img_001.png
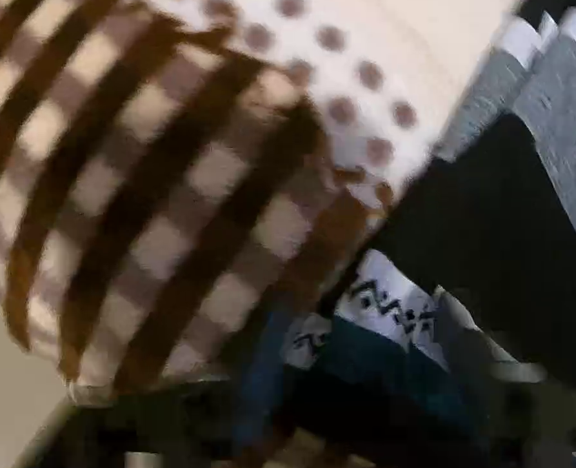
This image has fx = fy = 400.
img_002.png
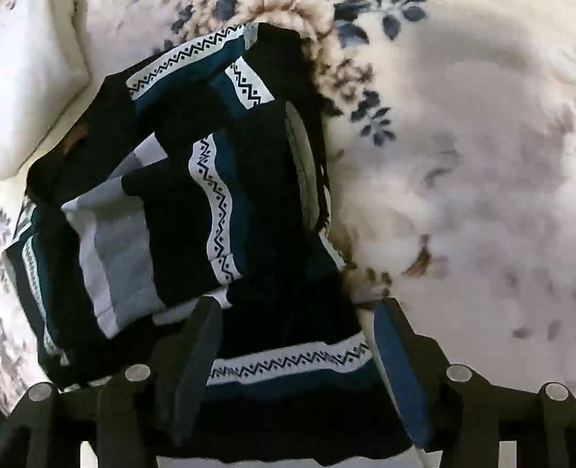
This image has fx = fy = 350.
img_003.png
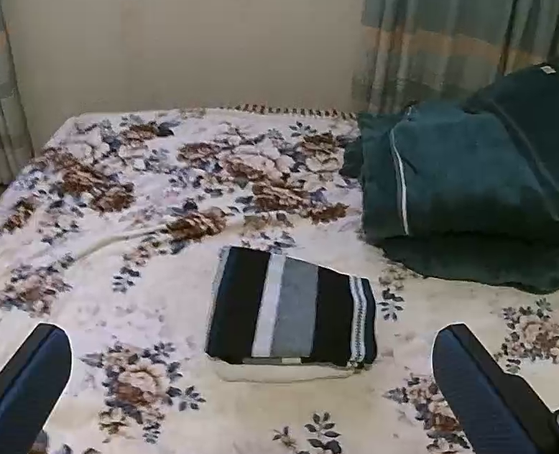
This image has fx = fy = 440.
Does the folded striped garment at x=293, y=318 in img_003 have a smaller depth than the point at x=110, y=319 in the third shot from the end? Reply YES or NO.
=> NO.
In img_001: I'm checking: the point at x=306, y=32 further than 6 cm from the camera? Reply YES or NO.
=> YES.
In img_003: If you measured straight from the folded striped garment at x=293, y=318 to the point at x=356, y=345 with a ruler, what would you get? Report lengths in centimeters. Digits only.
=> 12.4
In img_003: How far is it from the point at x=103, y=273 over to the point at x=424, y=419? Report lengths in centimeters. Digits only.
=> 72.3
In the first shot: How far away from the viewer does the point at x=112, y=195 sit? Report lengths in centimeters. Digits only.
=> 11.7
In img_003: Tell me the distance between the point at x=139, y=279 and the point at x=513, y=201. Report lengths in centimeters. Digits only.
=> 82.8
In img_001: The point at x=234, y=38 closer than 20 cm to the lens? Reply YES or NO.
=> YES.
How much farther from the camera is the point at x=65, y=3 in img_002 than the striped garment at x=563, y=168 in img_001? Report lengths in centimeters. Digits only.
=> 13.2
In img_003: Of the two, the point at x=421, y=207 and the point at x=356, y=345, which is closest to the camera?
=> point at x=356, y=345
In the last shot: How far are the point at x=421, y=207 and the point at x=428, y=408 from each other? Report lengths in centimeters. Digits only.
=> 41.8
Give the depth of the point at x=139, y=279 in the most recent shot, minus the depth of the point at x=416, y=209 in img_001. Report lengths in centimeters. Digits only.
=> 76.4
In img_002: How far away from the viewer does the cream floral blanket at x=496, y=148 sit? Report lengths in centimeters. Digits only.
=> 17.4
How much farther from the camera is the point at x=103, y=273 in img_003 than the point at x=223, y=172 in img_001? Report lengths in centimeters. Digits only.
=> 78.7
